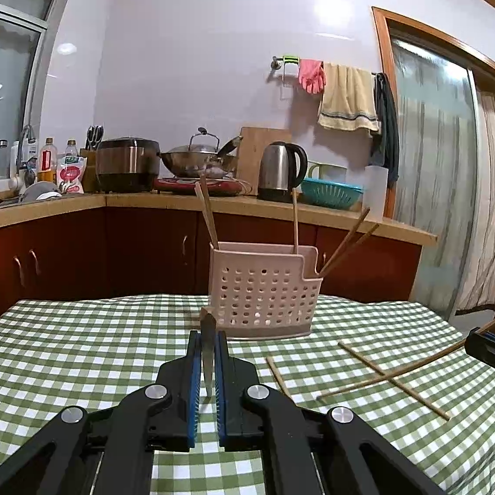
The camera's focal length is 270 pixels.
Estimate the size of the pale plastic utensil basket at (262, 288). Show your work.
Physical span ~ 15.5 cm
Opposite edges: (263, 337), (267, 244)
Span in the image = sqrt((267 - 263)**2 + (337 - 244)**2) = 93 px
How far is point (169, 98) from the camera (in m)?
1.258
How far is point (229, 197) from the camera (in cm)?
99.6
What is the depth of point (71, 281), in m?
0.795
